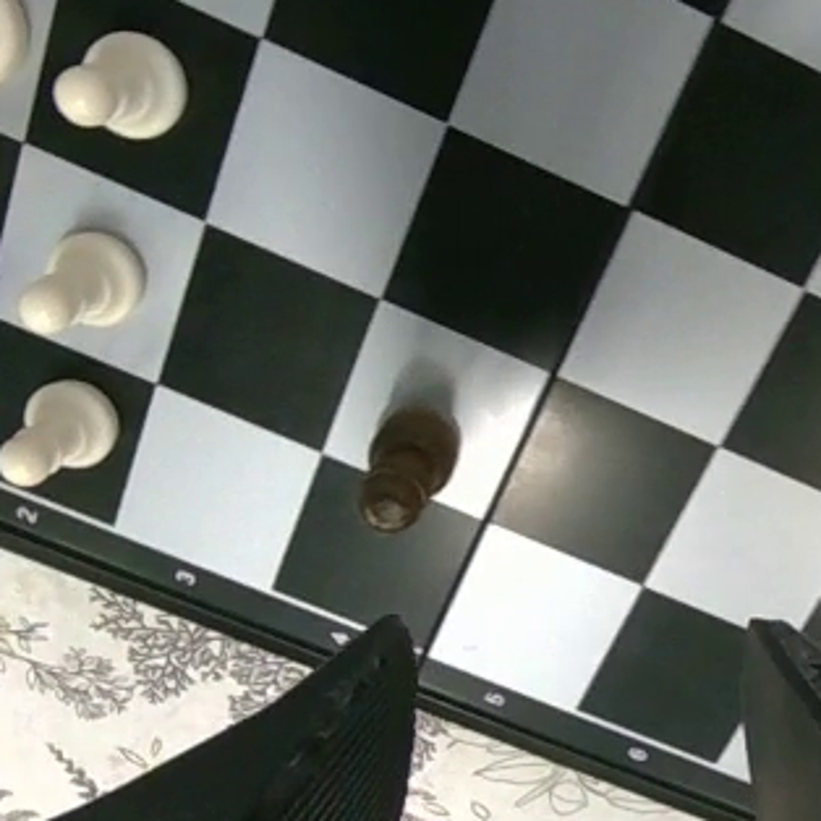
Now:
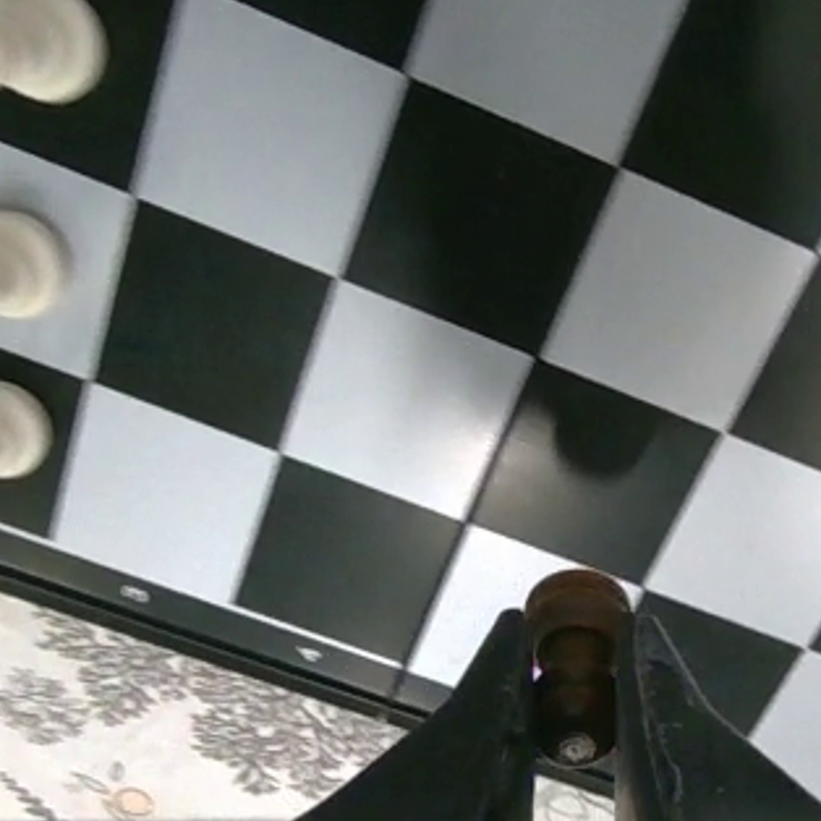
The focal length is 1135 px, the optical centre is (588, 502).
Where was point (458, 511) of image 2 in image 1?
[479, 511]
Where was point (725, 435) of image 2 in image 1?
[719, 449]
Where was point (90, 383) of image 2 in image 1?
[157, 385]
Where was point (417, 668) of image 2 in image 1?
[436, 654]
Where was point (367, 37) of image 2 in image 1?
[416, 92]
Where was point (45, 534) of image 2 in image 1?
[110, 521]
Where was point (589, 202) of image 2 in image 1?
[604, 239]
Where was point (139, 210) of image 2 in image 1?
[208, 235]
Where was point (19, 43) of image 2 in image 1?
[119, 90]
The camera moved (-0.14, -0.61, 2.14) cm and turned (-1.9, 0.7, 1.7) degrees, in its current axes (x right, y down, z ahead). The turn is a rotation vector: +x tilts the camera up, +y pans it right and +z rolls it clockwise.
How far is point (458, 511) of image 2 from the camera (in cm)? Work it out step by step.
Same point in image 1: (479, 511)
Lens distortion: small
With the camera's turn undone = (479, 511) rotated by (1.9, -0.7, -1.7) degrees = (465, 477)
Parallax in y = 477 − 511 = -34 px
Pixels from centre = 477 − 502 = -25 px
Depth = (focal length × move down − pixels from centre × move ahead) / parallax = (1135 × (-0.61) − (-25) × 2.14) / (-34) = (-692.35 − (-53.5)) / (-34) = -638.85 / (-34) = 18.8 cm
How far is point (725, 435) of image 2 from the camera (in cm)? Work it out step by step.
Same point in image 1: (719, 449)
Lens distortion: small
With the camera's turn undone = (719, 449) rotated by (1.9, -0.7, -1.7) degrees = (703, 408)
Parallax in y = 408 − 435 = -27 px
Pixels from centre = 408 − 502 = -94 px
Depth = (focal length × move down − pixels from centre × move ahead) / parallax = (1135 × (-0.61) − (-94) × 2.14) / (-27) = (-692.35 − (-201.16)) / (-27) = -491.19 / (-27) = 18.2 cm
